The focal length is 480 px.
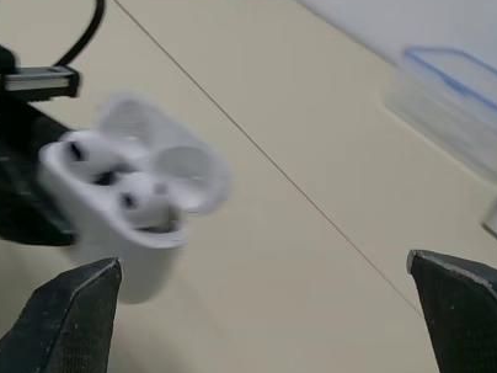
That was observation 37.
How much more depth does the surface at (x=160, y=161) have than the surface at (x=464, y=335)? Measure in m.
roughly 0.055 m
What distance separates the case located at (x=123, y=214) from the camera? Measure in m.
roughly 0.125 m
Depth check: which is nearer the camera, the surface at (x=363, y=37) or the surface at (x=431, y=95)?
the surface at (x=431, y=95)
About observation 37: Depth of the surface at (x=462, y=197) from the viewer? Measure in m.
roughly 0.510 m
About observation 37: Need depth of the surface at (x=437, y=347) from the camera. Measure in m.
roughly 0.091 m
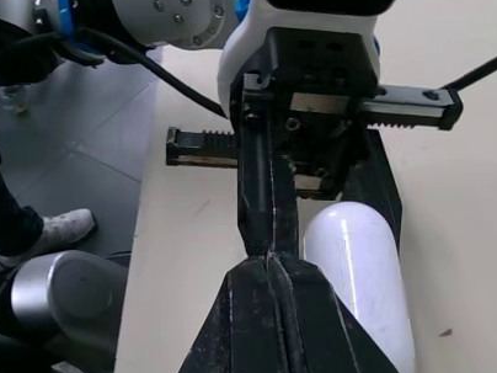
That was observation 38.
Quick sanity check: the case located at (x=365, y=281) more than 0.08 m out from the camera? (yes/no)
yes
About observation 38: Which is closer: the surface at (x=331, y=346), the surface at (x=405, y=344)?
the surface at (x=331, y=346)
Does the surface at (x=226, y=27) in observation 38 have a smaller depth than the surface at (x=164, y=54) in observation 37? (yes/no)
yes
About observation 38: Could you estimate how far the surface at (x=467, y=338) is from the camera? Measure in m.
roughly 0.231 m
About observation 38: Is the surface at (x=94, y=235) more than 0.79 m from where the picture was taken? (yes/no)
yes
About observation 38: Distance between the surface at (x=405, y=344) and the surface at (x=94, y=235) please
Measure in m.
roughly 1.159 m
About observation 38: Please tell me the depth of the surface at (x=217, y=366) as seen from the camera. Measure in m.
roughly 0.065 m
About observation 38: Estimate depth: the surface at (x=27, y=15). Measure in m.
roughly 0.283 m
